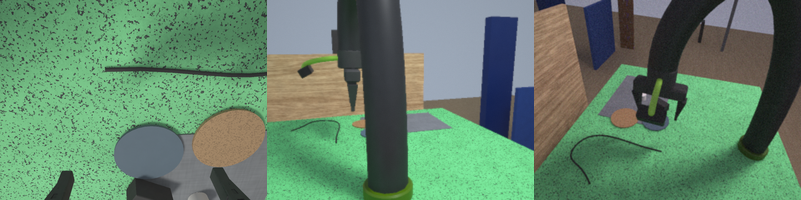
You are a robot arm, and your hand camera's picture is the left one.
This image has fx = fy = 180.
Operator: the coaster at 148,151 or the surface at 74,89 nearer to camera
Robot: The surface at 74,89, by the look of it.
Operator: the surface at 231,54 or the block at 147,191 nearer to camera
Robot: The surface at 231,54, by the look of it.
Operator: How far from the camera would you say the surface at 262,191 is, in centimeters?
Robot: Depth: 30.3 centimeters.
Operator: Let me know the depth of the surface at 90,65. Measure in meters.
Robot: 0.194 meters, roughly.
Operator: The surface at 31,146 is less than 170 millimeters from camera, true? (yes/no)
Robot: no
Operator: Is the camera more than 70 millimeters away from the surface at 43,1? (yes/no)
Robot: yes
